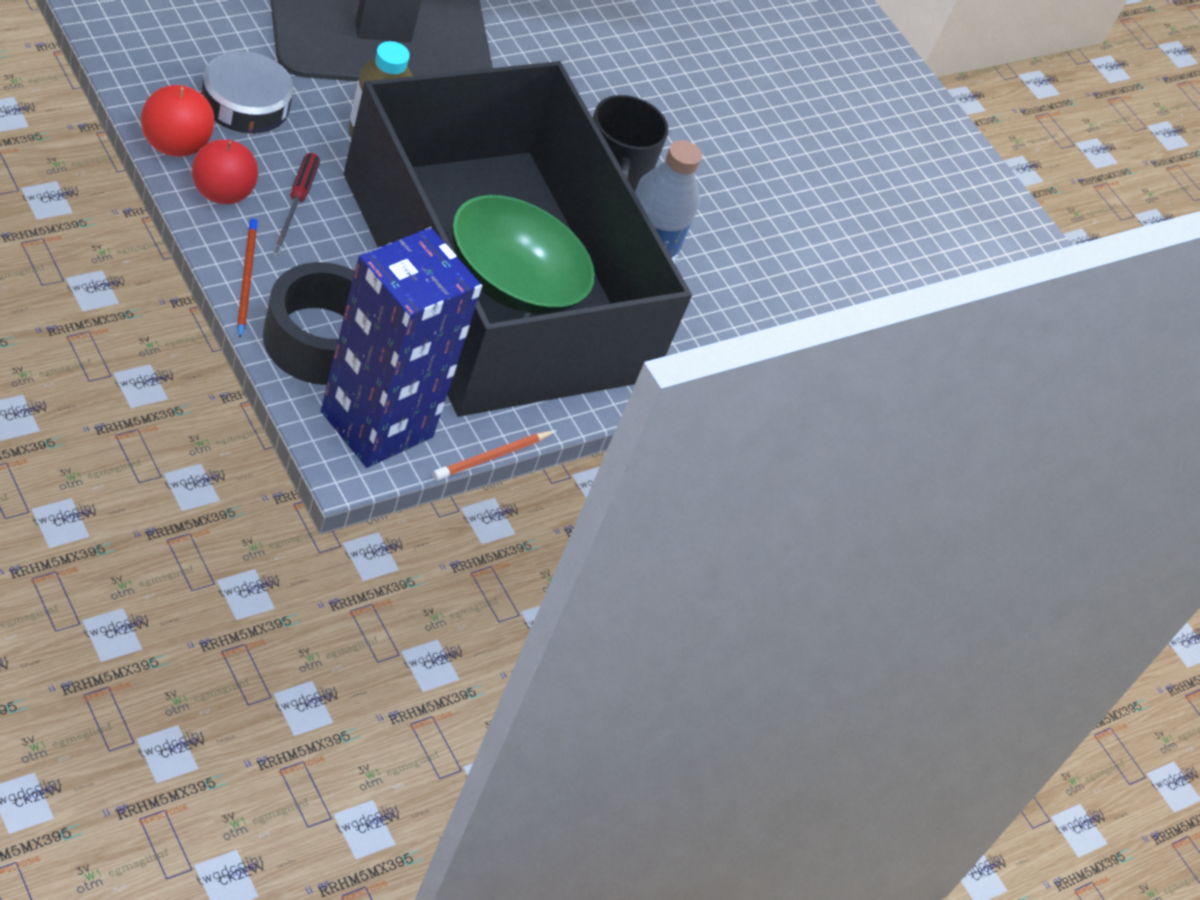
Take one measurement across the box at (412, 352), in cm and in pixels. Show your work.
Physical size ≈ 10.0 cm
Endpoints: (340, 329), (455, 366)
Size in pixels = sqrt((455 - 340)^2 + (366 - 329)^2) = 121 px
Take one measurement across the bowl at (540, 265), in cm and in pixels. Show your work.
Physical size ≈ 14.0 cm
Endpoints: (454, 222), (590, 290)
Size in pixels = sqrt((590 - 454)^2 + (290 - 222)^2) = 152 px
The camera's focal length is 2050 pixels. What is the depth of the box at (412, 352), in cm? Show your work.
Depth = focal length * physical size / size in pixels = 2050 * 10.0 / 121 = 169.4 cm
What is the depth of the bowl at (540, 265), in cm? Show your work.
Depth = focal length * physical size / size in pixels = 2050 * 14.0 / 152 = 188.8 cm
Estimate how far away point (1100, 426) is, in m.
1.583
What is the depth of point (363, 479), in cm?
174.1
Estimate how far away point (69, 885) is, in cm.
238.5
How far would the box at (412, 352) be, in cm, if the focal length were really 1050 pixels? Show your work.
Depth = focal length * physical size / size in pixels = 1050 * 10.0 / 121 = 86.8 cm
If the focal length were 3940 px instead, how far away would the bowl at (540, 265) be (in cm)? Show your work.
Depth = focal length * physical size / size in pixels = 3940 * 14.0 / 152 = 362.9 cm
